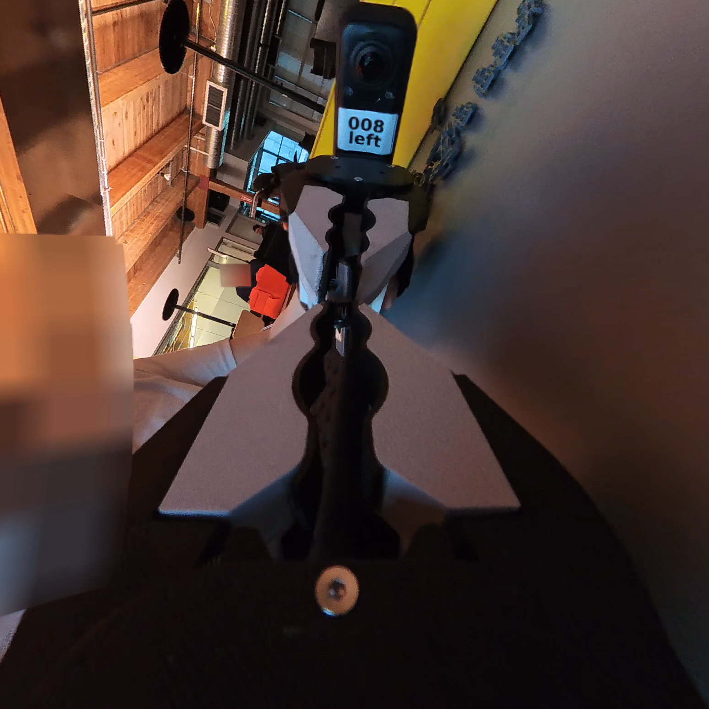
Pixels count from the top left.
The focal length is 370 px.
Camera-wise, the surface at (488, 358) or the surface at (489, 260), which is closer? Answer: the surface at (488, 358)
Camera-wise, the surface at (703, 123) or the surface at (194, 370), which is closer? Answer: the surface at (703, 123)
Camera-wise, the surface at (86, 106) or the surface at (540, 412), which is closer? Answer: the surface at (540, 412)
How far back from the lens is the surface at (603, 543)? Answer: 0.06 m
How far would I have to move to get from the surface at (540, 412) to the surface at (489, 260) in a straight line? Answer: 0.09 m
